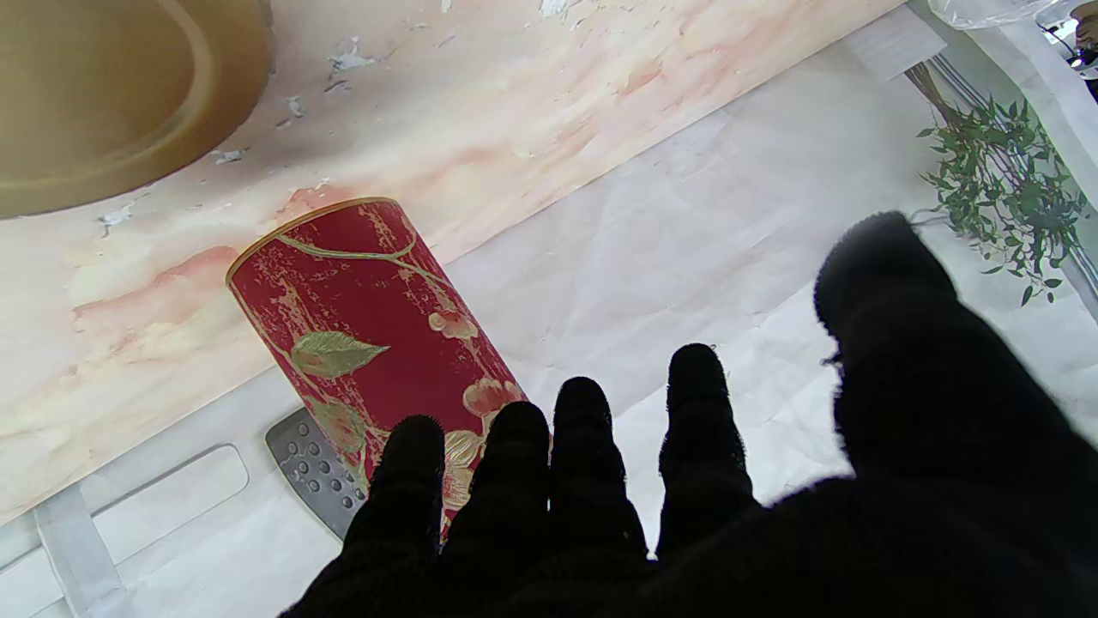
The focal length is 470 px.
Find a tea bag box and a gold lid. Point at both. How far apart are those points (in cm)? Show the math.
Tea bag box: pixel (369, 343), depth ~ 22.8 cm
Gold lid: pixel (112, 95), depth ~ 9.9 cm
Gap across the image ~ 6.4 cm
Depth gap = 22.8 - 9.9 = 12.9 cm
Distance = sqrt(gap across the image**2 + depth gap**2) = sqrt(6.4**2 + 12.9**2) = 14.4 cm
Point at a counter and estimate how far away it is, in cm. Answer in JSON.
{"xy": [515, 129], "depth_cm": 27.8}
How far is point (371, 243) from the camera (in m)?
0.24
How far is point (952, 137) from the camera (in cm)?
65.4
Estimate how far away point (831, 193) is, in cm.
64.0
